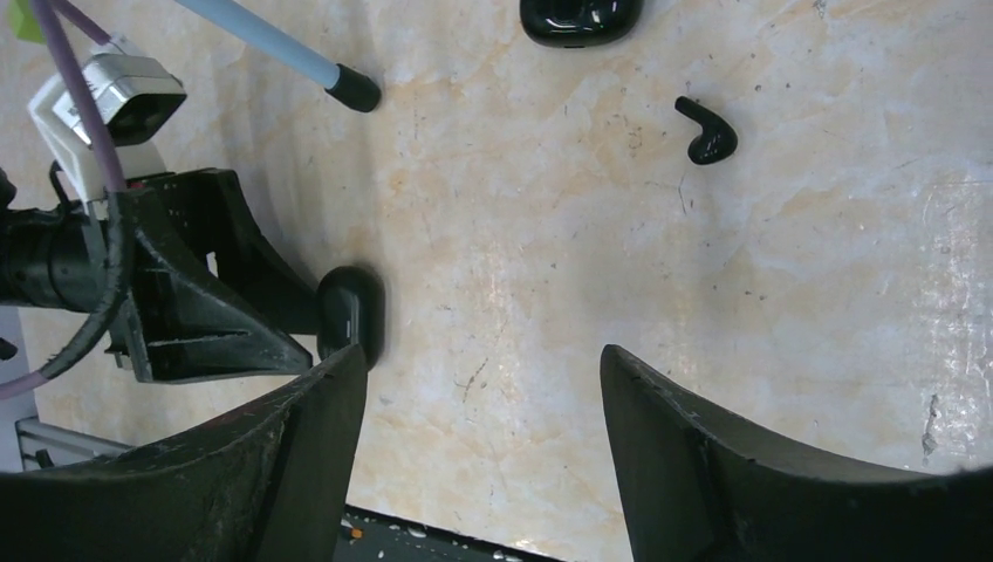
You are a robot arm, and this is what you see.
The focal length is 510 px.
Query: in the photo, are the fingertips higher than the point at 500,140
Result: No.
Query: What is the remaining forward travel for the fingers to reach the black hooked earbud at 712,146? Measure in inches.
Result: Close to 3.4 inches.
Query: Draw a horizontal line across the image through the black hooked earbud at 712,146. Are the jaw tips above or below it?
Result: The jaw tips appear below the black hooked earbud at 712,146 in the image.
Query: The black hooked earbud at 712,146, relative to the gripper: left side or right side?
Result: Right.
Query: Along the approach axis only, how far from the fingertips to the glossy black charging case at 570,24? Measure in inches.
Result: 5.3 inches in the pointing direction.
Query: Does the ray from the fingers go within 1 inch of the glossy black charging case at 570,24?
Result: no
